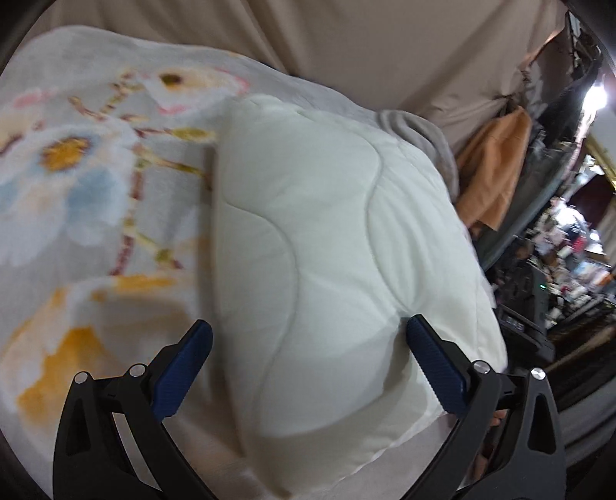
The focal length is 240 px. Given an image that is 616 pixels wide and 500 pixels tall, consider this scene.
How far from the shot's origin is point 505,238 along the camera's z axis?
681 millimetres

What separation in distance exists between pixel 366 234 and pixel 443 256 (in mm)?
55

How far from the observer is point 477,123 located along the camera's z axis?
57.4 centimetres

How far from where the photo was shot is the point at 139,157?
0.182 meters

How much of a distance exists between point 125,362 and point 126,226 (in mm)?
102

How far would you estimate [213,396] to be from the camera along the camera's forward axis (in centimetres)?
11.9

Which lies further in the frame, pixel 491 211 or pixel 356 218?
pixel 491 211

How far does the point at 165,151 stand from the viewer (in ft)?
0.668

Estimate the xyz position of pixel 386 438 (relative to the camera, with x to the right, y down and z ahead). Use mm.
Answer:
(39, 93, 84)

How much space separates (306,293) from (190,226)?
0.411 feet

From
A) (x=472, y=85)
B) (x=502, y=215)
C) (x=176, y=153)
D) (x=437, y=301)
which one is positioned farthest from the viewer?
(x=502, y=215)

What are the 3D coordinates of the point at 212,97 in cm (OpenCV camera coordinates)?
(-13.5, -21.7, 26.5)

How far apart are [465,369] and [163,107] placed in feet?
1.214

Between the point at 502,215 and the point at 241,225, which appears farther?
the point at 502,215

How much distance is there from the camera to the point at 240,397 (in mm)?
102

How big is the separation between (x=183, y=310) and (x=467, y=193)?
0.824m

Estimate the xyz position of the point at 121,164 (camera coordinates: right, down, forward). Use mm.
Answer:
(-182, -84, 166)

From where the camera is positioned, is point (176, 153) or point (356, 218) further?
point (176, 153)

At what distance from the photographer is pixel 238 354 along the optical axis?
0.111 meters

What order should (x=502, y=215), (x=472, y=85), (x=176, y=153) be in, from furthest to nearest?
(x=502, y=215) > (x=472, y=85) > (x=176, y=153)

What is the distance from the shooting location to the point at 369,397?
9.3 cm

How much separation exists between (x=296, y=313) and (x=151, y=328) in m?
0.098

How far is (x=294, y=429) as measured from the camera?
85 mm
